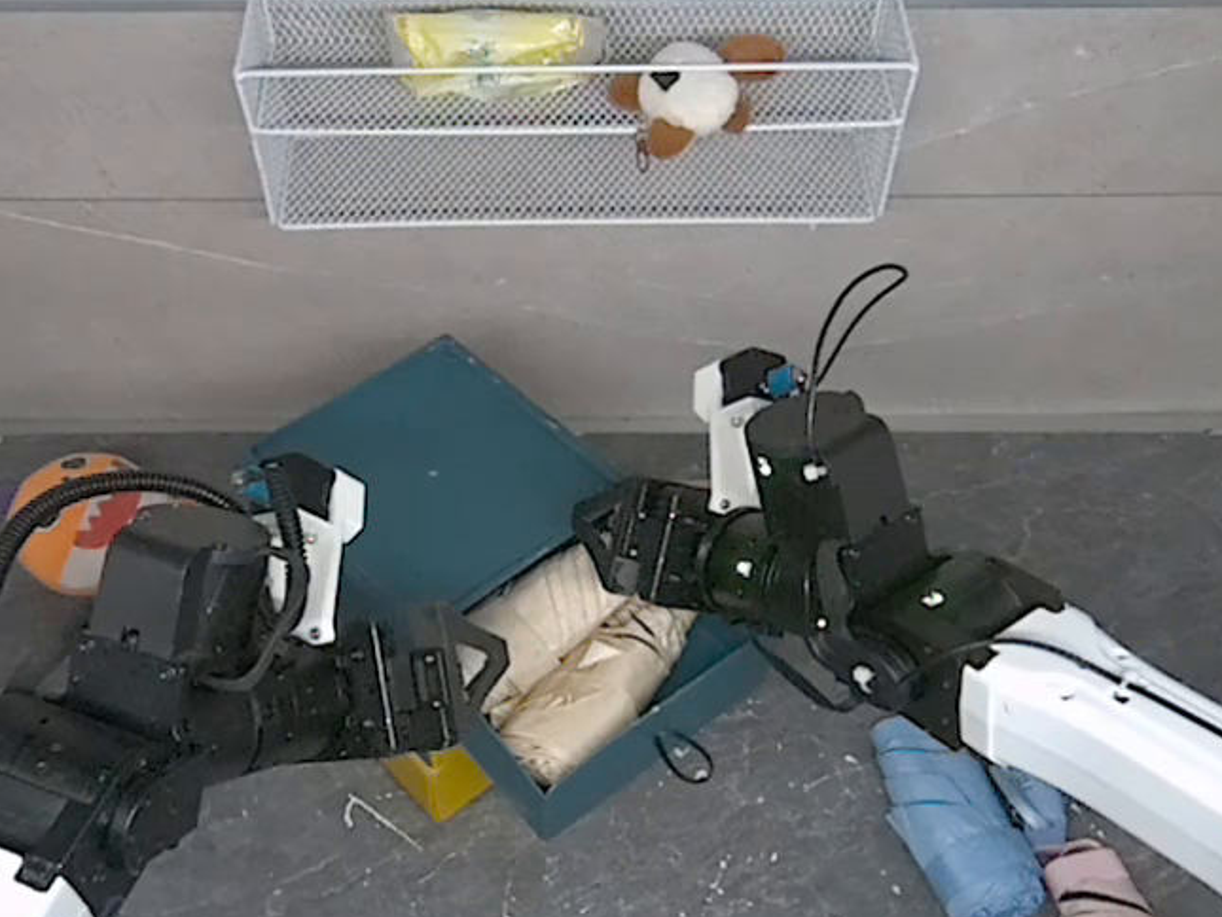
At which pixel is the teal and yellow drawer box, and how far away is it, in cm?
(465, 478), 89.4 cm
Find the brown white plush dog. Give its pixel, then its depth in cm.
(690, 89), 87.0 cm
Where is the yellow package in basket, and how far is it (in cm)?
(442, 50), 85.4 cm
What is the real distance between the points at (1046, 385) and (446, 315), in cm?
53.7
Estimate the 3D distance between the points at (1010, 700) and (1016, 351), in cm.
71.8
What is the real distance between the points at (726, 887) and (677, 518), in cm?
33.8
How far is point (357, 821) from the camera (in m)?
0.987
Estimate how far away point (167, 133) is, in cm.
104.3
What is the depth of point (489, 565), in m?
0.847
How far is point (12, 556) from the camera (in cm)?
55.8
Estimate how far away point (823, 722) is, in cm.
104.0
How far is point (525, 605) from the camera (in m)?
0.849
